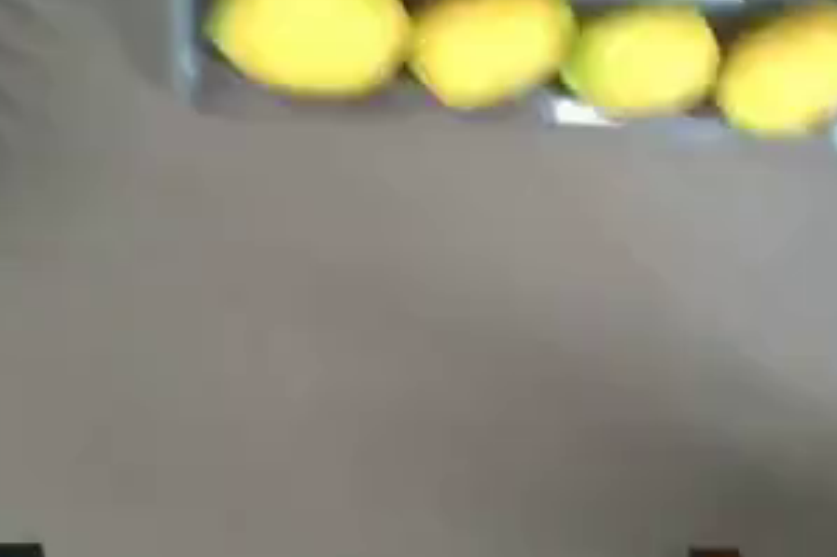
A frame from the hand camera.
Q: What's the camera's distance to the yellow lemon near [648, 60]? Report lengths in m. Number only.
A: 0.508
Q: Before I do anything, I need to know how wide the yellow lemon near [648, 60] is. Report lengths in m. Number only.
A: 0.051
